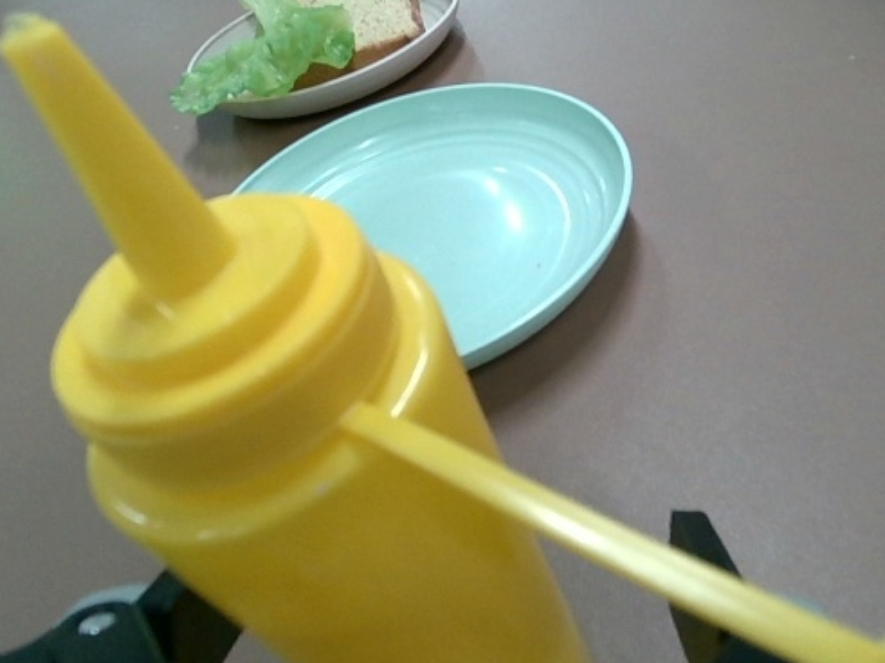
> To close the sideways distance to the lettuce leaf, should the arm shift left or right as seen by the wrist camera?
Left.
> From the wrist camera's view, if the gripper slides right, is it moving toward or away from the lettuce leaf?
Away from.
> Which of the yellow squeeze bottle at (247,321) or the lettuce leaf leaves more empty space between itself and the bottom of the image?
The lettuce leaf.
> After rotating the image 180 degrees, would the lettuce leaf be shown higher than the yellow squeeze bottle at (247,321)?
No.
